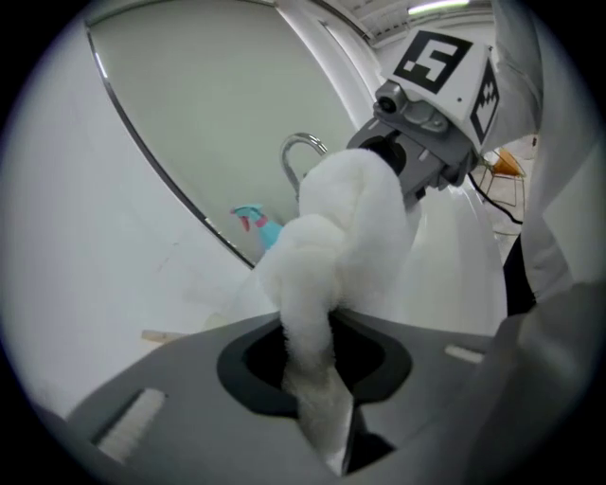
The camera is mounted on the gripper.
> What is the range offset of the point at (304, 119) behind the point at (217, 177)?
24.7cm
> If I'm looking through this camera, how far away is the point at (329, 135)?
84.3cm
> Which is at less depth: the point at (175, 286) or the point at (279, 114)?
The point at (175, 286)
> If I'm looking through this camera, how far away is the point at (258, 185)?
55.3cm
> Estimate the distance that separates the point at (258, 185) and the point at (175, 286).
46.4cm
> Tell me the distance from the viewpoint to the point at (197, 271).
29.9cm
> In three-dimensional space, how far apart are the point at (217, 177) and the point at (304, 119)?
62.9cm
